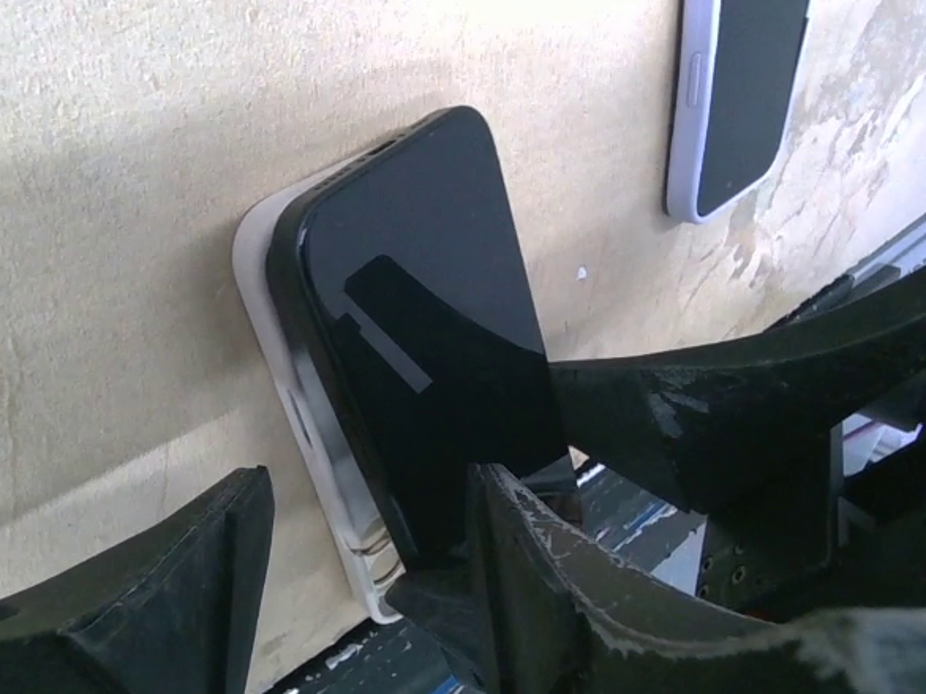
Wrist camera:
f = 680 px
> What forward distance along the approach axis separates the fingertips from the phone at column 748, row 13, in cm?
15.8
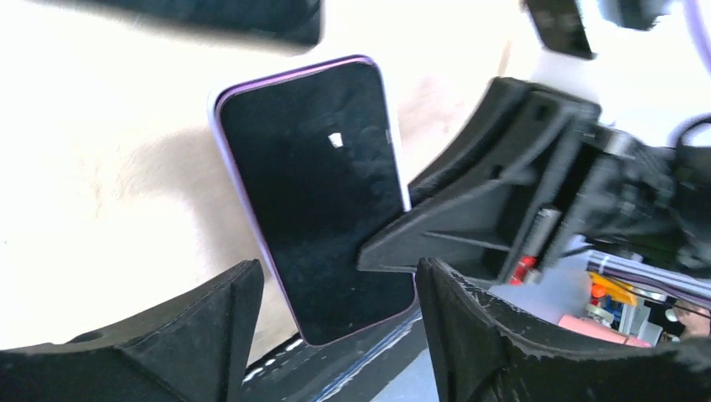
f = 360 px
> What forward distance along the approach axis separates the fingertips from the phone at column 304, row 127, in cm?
4.2
